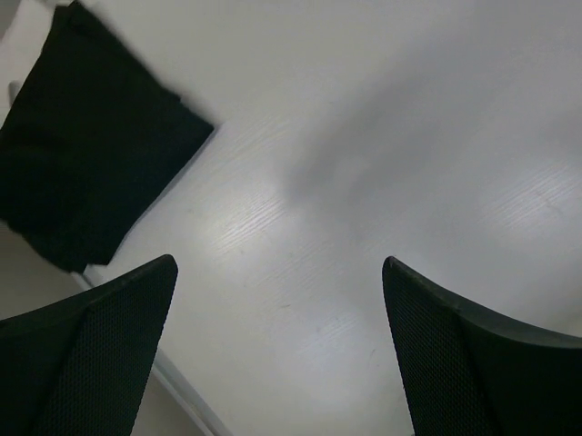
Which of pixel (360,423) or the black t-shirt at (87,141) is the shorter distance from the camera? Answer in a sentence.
The black t-shirt at (87,141) is in front.
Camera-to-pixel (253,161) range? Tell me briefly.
About 43.2 cm.
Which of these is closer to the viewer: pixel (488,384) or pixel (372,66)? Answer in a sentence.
Pixel (488,384) is the nearer one.
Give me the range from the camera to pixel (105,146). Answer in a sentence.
It's 39.5 cm away.
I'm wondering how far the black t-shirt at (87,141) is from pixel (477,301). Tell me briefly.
Around 49.8 cm.
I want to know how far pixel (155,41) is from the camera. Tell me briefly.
Looks like 41.7 cm.
